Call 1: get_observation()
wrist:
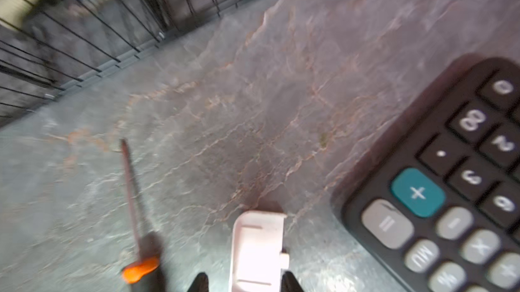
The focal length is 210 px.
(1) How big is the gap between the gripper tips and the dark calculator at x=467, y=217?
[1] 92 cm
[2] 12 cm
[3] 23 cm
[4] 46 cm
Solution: 2
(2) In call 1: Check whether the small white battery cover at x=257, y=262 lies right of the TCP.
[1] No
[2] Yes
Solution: 2
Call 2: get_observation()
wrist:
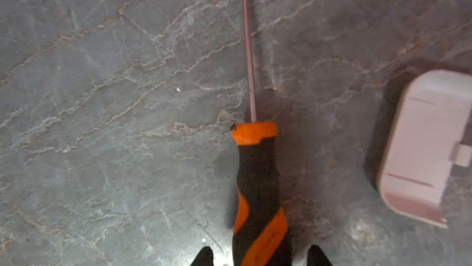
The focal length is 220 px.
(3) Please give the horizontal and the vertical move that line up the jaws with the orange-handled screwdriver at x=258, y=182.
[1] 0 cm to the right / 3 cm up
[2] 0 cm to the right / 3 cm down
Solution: 1
